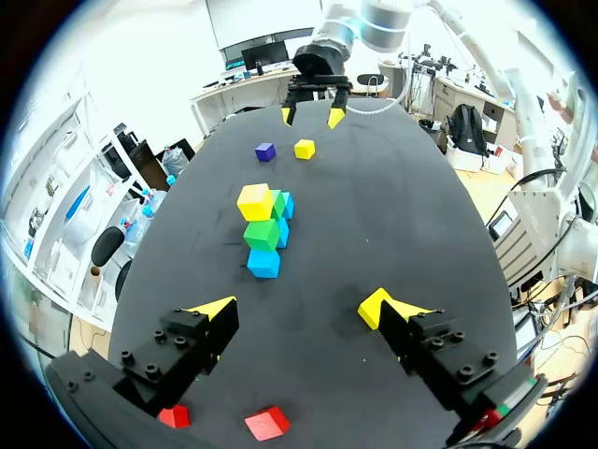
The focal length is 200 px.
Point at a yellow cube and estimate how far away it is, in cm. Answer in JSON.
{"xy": [256, 201], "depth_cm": 20.3}
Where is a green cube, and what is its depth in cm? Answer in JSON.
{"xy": [263, 234], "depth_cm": 21.4}
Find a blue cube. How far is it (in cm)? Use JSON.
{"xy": [263, 264], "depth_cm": 22.3}
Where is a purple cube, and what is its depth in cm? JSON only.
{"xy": [266, 152], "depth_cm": 38.9}
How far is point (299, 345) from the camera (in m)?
0.189
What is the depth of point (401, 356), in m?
0.067
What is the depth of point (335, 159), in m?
0.379
